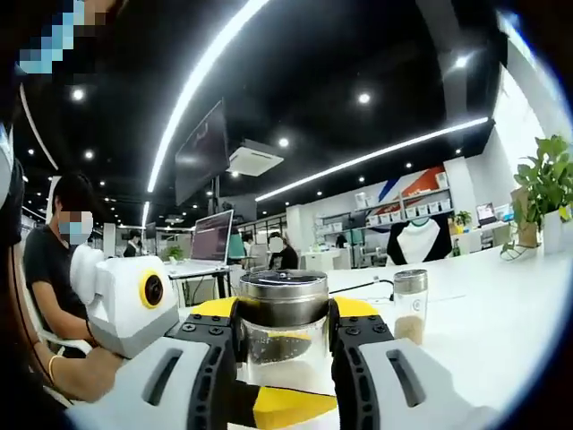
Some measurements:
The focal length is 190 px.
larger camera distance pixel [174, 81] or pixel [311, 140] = pixel [311, 140]
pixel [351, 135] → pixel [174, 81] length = 324 centimeters
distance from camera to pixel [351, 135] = 337 centimeters
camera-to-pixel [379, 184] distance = 512 centimeters
